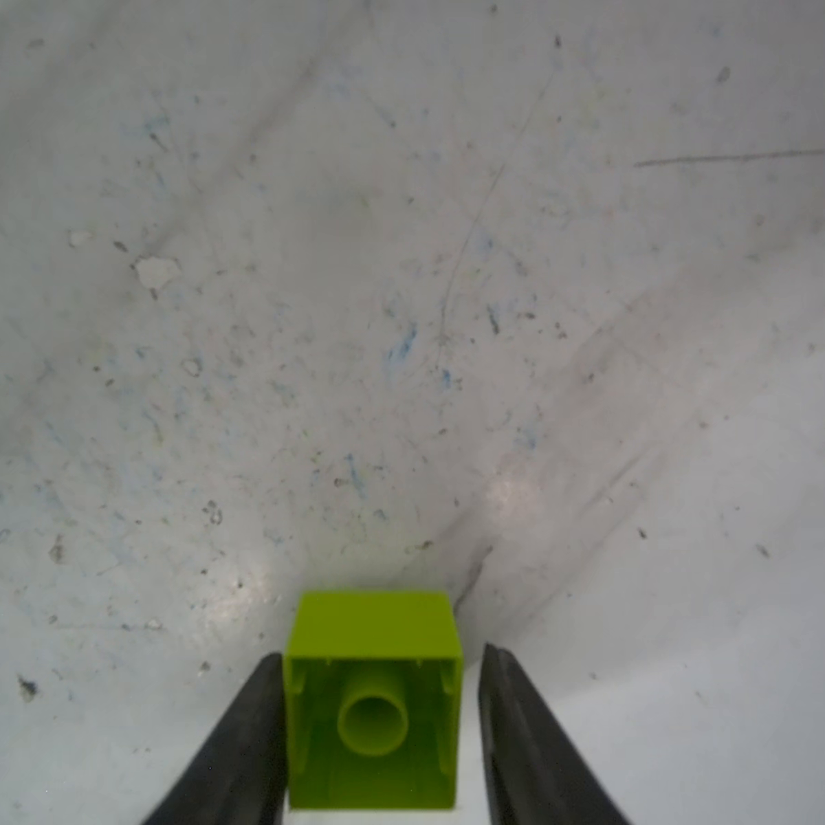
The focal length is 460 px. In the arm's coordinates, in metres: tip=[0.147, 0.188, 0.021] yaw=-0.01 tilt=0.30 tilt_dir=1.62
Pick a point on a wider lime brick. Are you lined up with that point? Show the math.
Wider lime brick: at (375, 660)
Where the gripper would land: (390, 676)
Gap right in the image ≈ -0.002 m
Gap up in the image ≈ 0.012 m
Image right, in the arm's axes = (cos(yaw), sin(yaw)) = (cos(-0.01), sin(-0.01)) = (1.000, -0.010)
Image up, in the arm's axes = (-sin(yaw), cos(yaw)) = (0.010, 1.000)
Move = gap right * image right + gap up * image up = -0.002 * (1.000, -0.010) + 0.012 * (0.010, 1.000) = (-0.002, 0.012) m
Target = tip + move = (0.147, 0.188) + (-0.002, 0.012) = (0.145, 0.200) m
Distance to move = sqrt((-0.002)^2 + 0.012^2) = 0.012 m
Lined up (within 0.02 m)? 0.012 < 0.02, so yes
